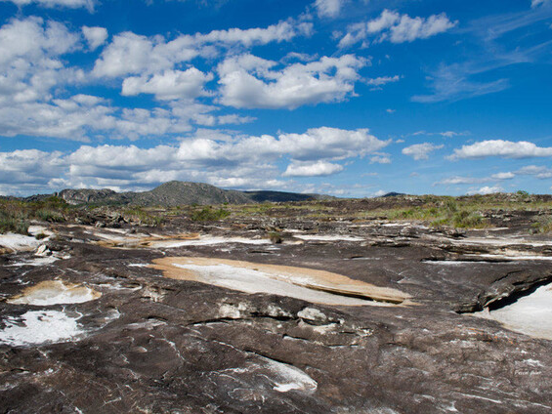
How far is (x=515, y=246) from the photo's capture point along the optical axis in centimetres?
1372

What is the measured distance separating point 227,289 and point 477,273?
733 cm

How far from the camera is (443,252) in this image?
1324cm

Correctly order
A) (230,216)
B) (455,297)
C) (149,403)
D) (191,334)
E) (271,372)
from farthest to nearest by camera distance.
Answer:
(230,216) > (455,297) > (191,334) > (271,372) > (149,403)

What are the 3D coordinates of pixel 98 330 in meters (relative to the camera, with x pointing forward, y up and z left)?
(6.09, -2.14, 3.07)

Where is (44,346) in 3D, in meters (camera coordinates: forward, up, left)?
(5.29, -2.08, 3.46)

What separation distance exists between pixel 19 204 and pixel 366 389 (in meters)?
34.3

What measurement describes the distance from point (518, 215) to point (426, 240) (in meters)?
19.5

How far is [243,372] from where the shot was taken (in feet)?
15.4

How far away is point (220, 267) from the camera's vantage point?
12.3 metres

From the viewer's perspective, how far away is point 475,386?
443 centimetres

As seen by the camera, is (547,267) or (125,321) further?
(547,267)

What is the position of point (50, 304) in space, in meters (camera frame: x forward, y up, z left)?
(7.67, -2.11, 4.89)

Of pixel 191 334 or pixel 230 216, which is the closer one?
pixel 191 334

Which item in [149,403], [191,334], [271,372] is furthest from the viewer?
[191,334]

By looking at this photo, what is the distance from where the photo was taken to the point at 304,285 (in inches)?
395

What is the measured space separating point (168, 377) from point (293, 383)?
1620 mm

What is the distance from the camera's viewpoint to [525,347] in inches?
196

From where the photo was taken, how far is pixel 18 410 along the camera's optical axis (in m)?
3.77

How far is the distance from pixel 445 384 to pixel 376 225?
27.0 metres

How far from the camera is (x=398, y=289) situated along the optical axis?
9.75 m

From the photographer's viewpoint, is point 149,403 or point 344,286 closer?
point 149,403

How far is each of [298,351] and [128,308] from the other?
12.4ft
